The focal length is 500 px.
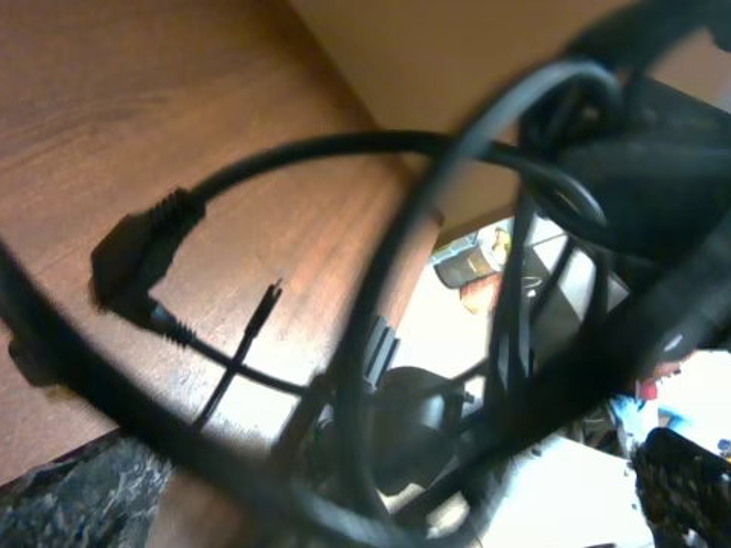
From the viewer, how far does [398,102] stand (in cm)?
82.9

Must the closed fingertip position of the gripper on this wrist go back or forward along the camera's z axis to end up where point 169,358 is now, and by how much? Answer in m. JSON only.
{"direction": "forward", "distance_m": 0.330}

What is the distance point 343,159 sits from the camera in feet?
2.41

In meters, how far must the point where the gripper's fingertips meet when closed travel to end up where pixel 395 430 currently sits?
0.30

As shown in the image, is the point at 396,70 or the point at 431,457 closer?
the point at 431,457

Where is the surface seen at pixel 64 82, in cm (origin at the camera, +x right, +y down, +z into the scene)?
(-26.0, -16.6, 45.3)

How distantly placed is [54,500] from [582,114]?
5.64 inches

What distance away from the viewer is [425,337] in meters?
2.29

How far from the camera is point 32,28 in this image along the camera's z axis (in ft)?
1.48

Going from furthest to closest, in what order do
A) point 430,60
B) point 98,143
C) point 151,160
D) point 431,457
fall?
1. point 430,60
2. point 151,160
3. point 98,143
4. point 431,457

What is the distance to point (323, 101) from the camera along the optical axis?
75.2 cm

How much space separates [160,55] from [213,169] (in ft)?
0.45

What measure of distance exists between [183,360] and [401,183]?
1.670 feet

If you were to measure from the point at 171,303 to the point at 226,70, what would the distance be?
322mm

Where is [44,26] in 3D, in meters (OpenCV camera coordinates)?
(-0.280, -0.217, 0.459)

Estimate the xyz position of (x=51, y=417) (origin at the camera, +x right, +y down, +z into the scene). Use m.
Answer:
(-0.209, 0.096, 0.348)

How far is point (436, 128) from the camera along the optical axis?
0.83 metres

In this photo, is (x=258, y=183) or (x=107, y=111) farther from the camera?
(x=258, y=183)

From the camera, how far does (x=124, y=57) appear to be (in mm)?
510

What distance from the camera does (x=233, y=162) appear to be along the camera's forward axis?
56.6 cm

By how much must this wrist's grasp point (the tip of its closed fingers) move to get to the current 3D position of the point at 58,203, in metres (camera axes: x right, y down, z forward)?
(-0.246, -0.089, 0.312)

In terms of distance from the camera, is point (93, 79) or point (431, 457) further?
point (93, 79)

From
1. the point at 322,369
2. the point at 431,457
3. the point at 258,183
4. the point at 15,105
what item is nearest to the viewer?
the point at 431,457

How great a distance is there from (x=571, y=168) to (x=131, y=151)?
1.449 feet

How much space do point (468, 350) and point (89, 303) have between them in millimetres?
2297

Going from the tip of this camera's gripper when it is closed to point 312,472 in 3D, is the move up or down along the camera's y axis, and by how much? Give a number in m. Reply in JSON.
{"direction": "down", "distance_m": 0.142}

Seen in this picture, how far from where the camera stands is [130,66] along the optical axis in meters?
0.51
